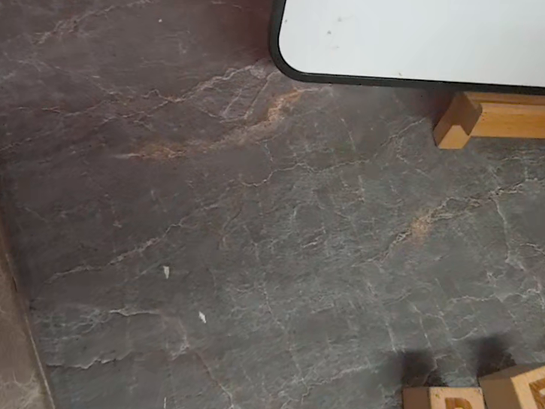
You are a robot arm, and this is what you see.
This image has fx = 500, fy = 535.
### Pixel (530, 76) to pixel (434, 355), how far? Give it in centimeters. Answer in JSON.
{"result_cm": 16.3}

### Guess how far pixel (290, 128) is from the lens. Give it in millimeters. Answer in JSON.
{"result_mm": 314}

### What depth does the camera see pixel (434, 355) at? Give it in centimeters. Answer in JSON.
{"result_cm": 29.3}

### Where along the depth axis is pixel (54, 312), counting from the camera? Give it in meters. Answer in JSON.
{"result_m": 0.251}

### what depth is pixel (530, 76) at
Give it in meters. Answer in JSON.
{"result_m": 0.296}

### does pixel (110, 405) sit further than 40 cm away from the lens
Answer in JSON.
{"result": false}

